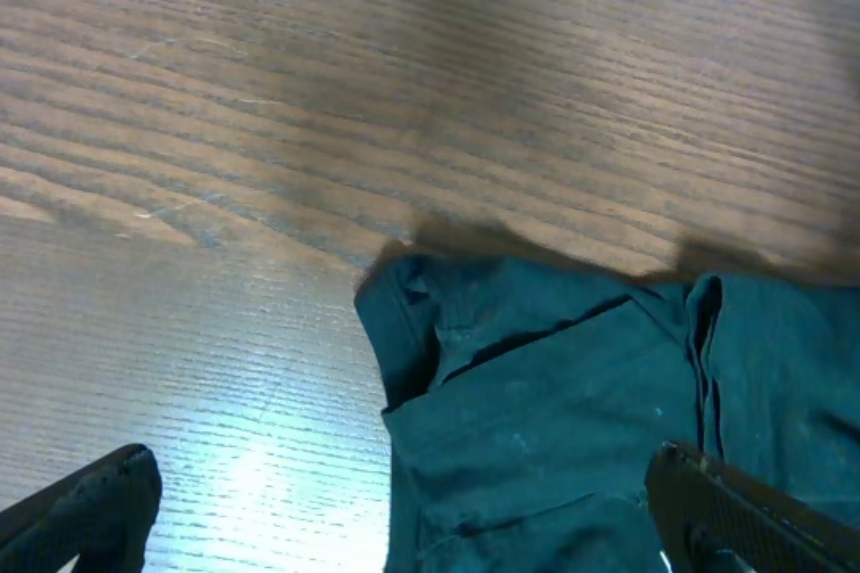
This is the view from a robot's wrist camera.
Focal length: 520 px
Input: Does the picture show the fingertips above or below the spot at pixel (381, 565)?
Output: above
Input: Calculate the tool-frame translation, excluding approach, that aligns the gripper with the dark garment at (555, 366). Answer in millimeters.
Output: 66 right; 60 down
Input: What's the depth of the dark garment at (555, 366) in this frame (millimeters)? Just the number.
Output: 229
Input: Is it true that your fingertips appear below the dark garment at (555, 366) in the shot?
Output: yes
